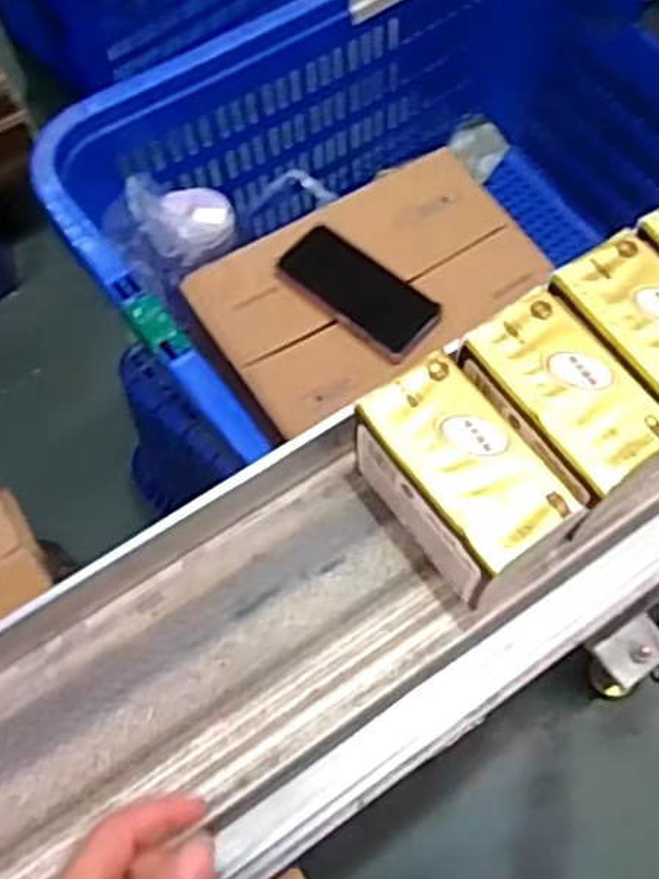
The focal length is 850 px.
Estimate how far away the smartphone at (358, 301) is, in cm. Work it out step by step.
Edges: (294, 242), (422, 339)
Actual size across the line of sight ≈ 15.8 cm
Size in pixels = √((422 − 294)² + (339 − 242)²) = 161 px
Distance from the camera = focal length × actual size / size in pixels = 850 × 15.8 / 161 = 83.4 cm
